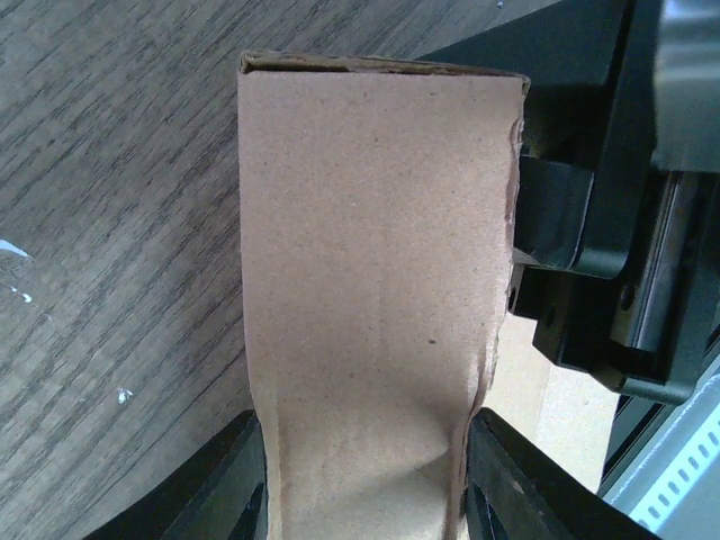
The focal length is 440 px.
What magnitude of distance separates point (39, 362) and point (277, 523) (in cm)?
11.6

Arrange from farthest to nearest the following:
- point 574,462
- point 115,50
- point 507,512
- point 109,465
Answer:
point 574,462
point 109,465
point 115,50
point 507,512

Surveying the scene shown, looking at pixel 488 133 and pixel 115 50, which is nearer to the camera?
pixel 488 133

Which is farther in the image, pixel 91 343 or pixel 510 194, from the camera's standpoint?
pixel 91 343

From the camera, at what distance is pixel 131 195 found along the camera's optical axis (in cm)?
15.0

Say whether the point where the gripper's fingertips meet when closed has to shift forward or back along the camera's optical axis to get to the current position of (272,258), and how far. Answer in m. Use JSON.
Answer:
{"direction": "back", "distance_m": 0.018}

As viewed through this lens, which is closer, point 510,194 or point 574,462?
point 510,194

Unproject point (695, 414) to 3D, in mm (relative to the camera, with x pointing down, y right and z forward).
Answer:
(94, 221, 290)

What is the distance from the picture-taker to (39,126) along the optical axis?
137 millimetres

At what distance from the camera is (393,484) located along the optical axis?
0.288 ft

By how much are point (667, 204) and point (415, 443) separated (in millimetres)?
68

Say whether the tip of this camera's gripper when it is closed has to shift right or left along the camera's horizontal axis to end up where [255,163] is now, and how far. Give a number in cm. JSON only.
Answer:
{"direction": "left", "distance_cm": 1.9}

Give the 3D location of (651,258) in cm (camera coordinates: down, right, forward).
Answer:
(-0.3, 5.6, 8.6)

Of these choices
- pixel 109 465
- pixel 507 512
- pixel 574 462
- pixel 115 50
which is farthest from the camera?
pixel 574 462

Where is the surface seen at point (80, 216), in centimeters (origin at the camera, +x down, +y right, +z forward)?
(-1.9, -9.5, 14.6)

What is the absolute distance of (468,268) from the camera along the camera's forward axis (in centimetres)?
7.9

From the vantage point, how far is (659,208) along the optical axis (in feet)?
0.280

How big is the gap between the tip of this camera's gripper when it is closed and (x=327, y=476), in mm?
13

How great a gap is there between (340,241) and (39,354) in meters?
0.136

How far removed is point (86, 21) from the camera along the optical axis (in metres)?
0.135

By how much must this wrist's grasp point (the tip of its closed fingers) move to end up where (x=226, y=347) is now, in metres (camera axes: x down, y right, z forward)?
(-0.006, -0.055, 0.078)

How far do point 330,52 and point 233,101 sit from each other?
0.040 m

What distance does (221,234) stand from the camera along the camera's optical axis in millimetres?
163

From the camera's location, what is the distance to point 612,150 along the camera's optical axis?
0.081 meters

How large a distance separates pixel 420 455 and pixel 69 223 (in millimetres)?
135

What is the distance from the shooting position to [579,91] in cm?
8.5
